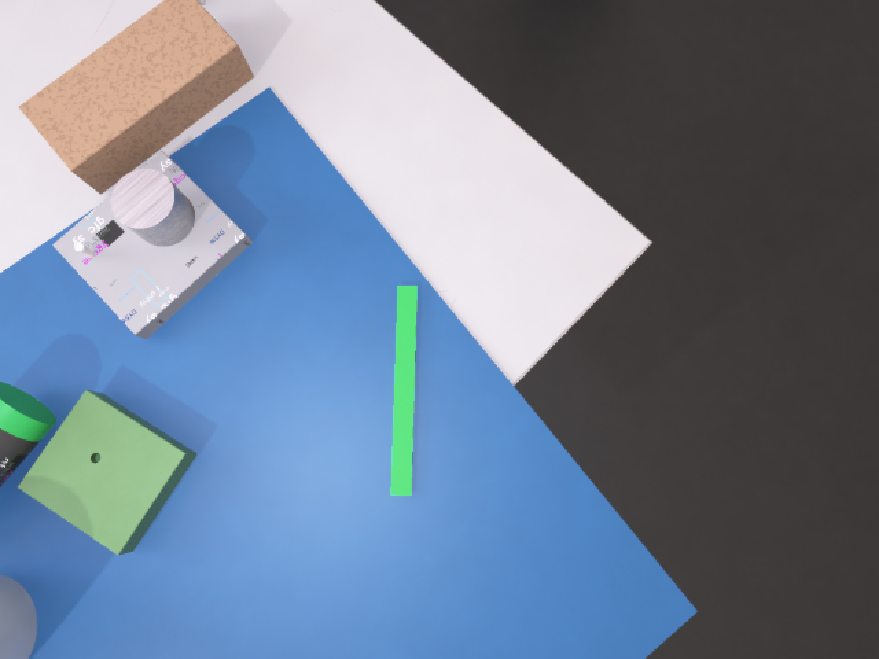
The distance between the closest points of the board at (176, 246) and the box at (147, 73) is 15 mm.
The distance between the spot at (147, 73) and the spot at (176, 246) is 134 mm.
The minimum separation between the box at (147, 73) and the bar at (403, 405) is 217 mm.
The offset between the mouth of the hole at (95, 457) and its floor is 7 mm.
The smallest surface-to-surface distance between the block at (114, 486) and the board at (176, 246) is 50 mm.
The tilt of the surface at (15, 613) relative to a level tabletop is 84°.
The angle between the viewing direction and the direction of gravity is 12°.
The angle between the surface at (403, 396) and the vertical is 90°.
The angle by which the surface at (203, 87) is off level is 90°.
